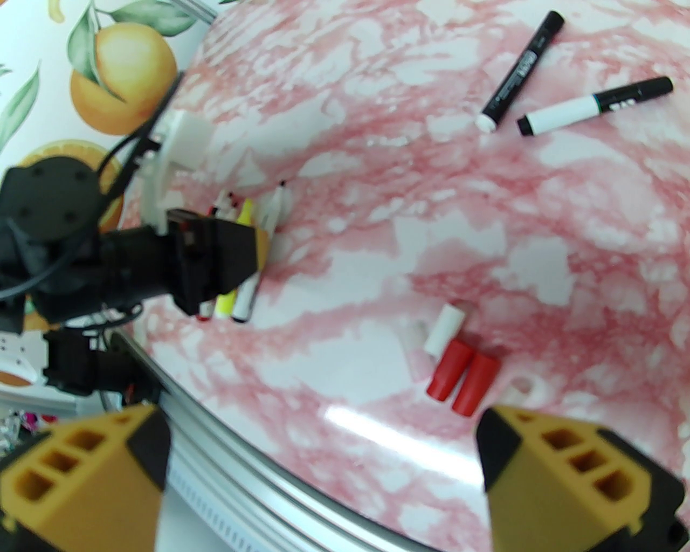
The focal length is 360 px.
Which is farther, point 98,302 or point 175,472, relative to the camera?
point 175,472

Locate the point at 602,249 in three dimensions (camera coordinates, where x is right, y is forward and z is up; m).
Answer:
(0.165, 0.163, 0.006)

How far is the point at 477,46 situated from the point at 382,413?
0.303 m

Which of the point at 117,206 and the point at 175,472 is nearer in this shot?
the point at 175,472

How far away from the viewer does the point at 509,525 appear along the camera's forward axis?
6.2 cm

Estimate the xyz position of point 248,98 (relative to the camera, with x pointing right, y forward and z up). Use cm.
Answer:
(-10.0, 43.5, 21.4)

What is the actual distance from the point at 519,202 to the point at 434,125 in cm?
9.4

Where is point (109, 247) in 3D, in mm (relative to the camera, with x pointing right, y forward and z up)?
(-146, 213, 9)

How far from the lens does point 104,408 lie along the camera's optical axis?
0.488 m

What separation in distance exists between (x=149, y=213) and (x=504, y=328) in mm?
256

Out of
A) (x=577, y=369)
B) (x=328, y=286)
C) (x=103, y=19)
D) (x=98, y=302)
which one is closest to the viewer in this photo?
(x=577, y=369)

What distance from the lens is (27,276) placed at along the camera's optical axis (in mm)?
147

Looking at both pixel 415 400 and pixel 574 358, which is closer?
pixel 574 358

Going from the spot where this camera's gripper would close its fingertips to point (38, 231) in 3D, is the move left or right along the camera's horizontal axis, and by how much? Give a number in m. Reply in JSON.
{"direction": "left", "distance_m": 0.142}

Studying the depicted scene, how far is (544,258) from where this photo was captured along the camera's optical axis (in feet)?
0.614

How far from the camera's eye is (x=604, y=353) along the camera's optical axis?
0.149 metres

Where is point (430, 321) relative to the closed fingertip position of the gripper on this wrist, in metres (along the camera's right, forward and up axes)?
(0.067, 0.135, 0.009)

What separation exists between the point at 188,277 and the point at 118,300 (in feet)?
0.179

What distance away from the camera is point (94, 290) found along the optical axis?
197 millimetres

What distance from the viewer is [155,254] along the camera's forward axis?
0.233 metres

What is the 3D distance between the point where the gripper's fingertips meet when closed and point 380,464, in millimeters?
160

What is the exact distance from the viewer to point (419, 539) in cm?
17.9

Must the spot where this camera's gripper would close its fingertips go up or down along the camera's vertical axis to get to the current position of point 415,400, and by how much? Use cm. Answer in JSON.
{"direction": "down", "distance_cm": 4.2}

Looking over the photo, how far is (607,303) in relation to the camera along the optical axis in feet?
0.508

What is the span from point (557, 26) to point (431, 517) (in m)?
0.380

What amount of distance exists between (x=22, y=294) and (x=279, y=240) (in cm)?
22.8

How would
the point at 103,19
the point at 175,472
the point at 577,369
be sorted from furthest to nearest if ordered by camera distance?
the point at 103,19 > the point at 175,472 > the point at 577,369
